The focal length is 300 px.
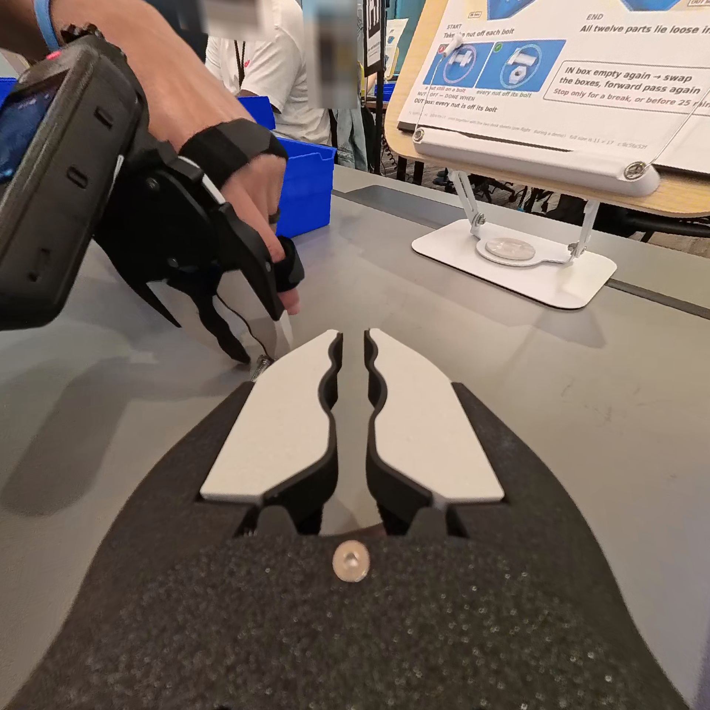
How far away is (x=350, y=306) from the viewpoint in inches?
12.53

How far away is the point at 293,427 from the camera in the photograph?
79 millimetres

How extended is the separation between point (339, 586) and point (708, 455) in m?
0.280

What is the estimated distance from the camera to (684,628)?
0.440 feet

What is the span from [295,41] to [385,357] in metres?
1.350

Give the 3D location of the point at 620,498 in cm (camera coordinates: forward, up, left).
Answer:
(17.5, -8.4, -15.6)

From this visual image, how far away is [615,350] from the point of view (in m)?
0.269

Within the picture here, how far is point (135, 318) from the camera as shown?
299 millimetres

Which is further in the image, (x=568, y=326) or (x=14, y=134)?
(x=568, y=326)

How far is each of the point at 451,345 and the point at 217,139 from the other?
224mm

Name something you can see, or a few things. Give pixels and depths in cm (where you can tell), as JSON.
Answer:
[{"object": "bolt", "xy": [260, 368]}, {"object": "white shirt", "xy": [269, 73], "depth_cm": 98.4}, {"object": "blue bin", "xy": [305, 184], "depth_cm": 40.8}, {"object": "instruction sheet", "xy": [557, 77], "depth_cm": 24.5}]

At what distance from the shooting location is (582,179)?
23.4cm

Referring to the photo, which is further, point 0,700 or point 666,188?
point 666,188

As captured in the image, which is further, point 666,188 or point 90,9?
point 666,188

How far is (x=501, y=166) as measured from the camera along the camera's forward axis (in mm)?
271

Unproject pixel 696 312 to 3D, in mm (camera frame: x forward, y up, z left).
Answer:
(311, 45, -357)

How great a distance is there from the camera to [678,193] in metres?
0.209

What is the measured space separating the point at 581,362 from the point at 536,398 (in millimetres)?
69
